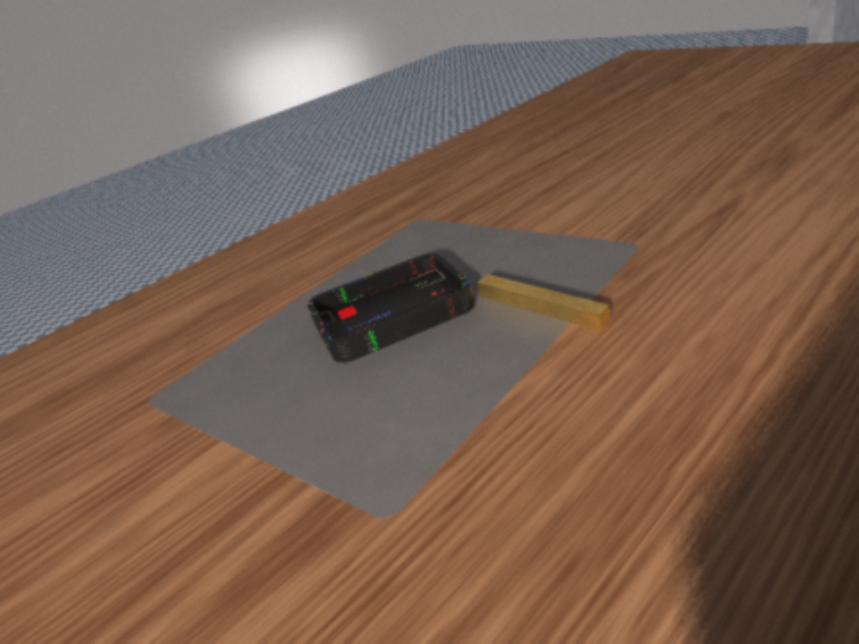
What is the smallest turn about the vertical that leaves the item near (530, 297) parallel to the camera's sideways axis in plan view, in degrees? 46 degrees
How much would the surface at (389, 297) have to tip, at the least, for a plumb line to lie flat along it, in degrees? 90 degrees
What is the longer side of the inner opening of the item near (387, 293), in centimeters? 16.2 centimetres
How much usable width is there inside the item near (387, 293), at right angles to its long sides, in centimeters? 11.9 centimetres
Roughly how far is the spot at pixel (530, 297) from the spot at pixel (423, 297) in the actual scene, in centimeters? 14.4 centimetres
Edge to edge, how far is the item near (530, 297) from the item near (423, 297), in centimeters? 0.9 centimetres
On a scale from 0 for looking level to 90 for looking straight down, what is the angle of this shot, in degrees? 30 degrees
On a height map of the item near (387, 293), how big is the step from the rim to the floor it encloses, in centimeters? 2.0 centimetres
